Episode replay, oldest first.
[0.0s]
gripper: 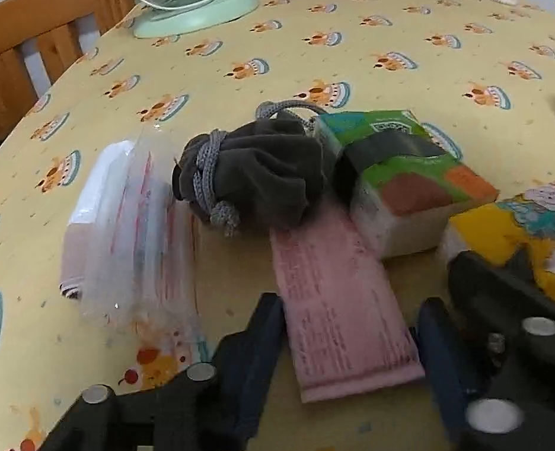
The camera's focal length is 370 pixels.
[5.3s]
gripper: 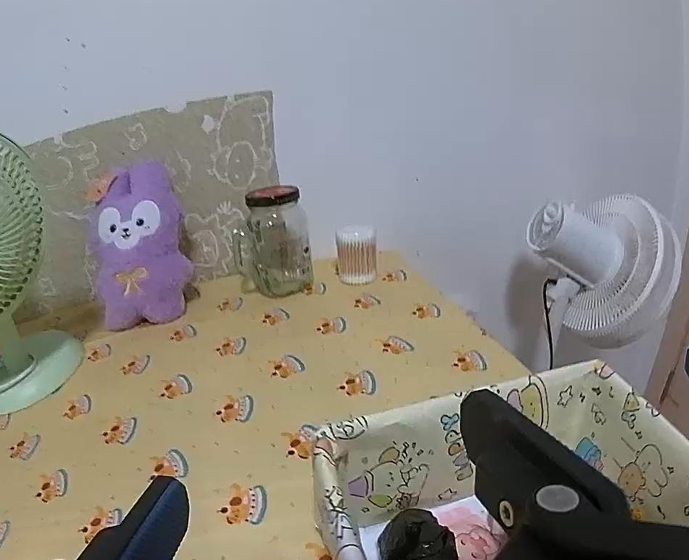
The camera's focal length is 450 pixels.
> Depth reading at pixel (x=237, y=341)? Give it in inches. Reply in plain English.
It's about 19.7 inches away.
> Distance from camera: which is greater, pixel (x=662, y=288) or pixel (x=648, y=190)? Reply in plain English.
That would be pixel (x=648, y=190).
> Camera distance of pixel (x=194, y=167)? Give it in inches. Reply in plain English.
Looks like 24.2 inches.
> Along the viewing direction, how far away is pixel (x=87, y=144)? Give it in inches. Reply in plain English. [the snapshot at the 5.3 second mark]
I'd say 21.6 inches.
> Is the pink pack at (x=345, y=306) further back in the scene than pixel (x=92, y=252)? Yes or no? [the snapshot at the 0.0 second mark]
No.
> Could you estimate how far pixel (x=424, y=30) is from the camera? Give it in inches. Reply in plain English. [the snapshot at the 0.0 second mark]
12.3 inches or so.
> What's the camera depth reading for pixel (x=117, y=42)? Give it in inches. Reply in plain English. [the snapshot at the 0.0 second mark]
It's about 15.8 inches away.
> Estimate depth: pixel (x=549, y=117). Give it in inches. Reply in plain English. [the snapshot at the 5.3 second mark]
About 29.5 inches.
